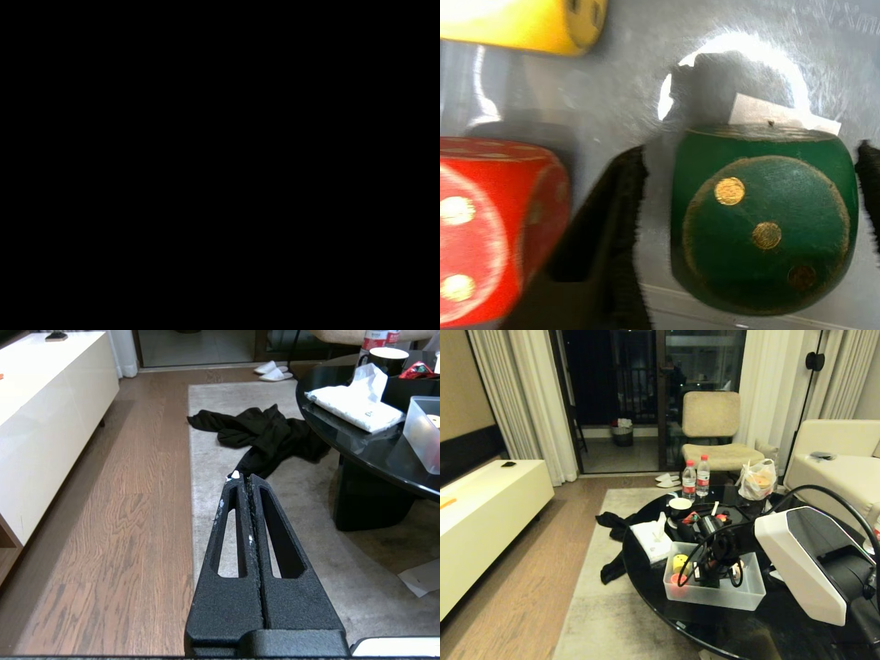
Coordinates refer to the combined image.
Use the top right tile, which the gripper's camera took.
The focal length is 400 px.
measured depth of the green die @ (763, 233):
3.8 in
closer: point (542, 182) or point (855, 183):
point (855, 183)
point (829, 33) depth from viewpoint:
5.4 in
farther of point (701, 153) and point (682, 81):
point (682, 81)
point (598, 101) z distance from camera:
6.0 in
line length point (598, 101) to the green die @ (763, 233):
3.3 in
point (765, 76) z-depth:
5.6 in
